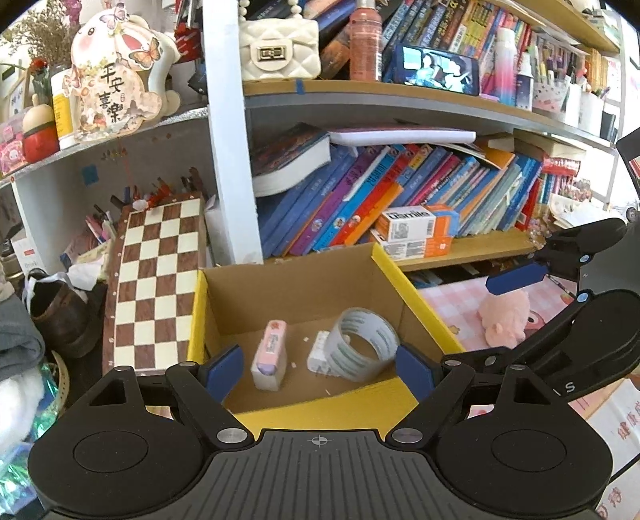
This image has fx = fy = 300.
What depth does the camera see the spot at x=477, y=217 at? Round it.
around 56 cm
The spot at x=477, y=217 to the spot at x=200, y=232, how far? Round it.
around 53 cm
depth from camera for the spot at x=485, y=236
Round it.
around 59 cm
I want to know how far the spot at x=200, y=232 is from the camera. Round it.
around 41 cm
Judging by depth only, is the spot at x=541, y=104 nearer to the viewer than the spot at x=151, y=337? (Y/N)
N
how far is it the spot at x=485, y=236 to the spot at x=541, y=104
Round it.
around 32 cm
How do the spot at x=464, y=151 and the spot at x=132, y=281 compare, which is closer to the camera?
the spot at x=132, y=281
